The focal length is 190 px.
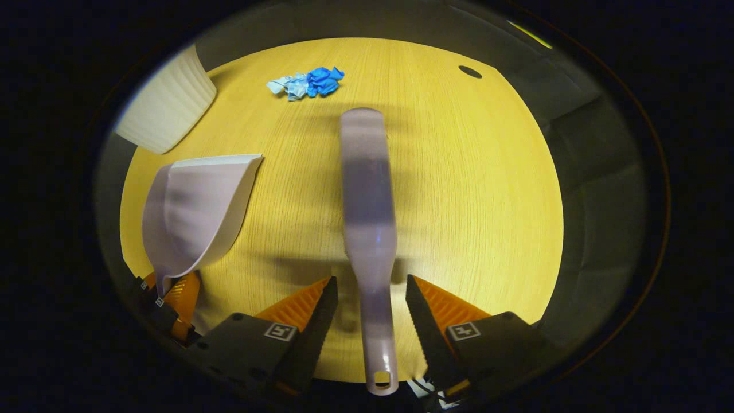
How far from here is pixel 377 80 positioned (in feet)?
0.58

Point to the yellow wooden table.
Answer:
(475, 189)

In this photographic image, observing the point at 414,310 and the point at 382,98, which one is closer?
the point at 414,310

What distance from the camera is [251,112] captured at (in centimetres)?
16.4

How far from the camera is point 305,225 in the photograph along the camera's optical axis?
150 mm

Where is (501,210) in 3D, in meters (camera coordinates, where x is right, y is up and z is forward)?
(0.141, 0.001, 0.157)

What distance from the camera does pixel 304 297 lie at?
102 mm

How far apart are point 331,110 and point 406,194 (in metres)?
0.13

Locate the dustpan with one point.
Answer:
(195,211)

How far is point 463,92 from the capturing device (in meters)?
0.18

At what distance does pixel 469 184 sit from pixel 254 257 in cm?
22.3

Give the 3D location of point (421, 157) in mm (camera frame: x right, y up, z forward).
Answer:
(50, 57, 162)

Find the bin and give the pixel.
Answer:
[163,109]

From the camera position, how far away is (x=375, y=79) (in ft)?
0.58

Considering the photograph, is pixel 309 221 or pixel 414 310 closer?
pixel 414 310

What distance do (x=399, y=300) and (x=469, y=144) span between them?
7.55 inches

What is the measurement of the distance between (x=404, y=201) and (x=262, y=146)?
160 millimetres

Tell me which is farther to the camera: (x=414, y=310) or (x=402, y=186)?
(x=402, y=186)

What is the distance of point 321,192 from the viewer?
0.15 metres

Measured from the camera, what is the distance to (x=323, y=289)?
0.374 feet

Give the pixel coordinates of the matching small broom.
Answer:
(367, 201)
